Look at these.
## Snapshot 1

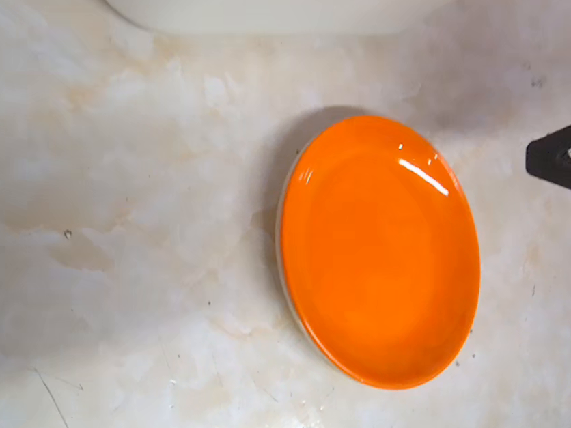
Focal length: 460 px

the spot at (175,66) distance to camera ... 25.3 cm
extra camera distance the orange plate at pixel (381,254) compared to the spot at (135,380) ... 9.0 cm
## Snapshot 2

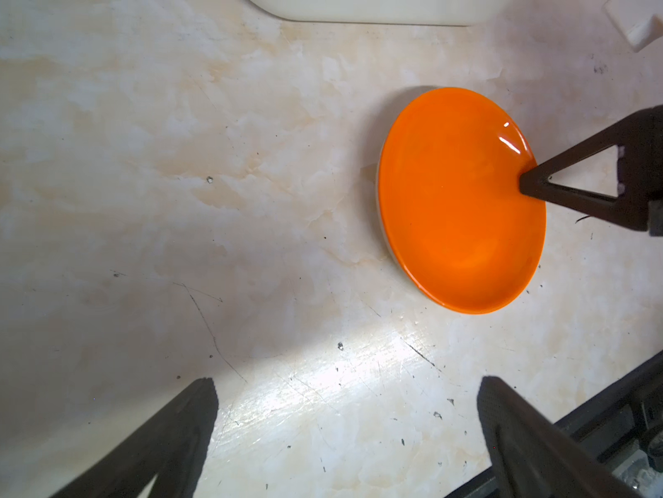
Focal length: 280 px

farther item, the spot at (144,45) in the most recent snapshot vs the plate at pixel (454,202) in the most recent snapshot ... The plate at pixel (454,202) in the most recent snapshot
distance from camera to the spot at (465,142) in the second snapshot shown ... 21.5 cm
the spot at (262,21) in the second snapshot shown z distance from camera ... 18.1 cm
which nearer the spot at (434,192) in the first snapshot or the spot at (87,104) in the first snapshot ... The spot at (87,104) in the first snapshot
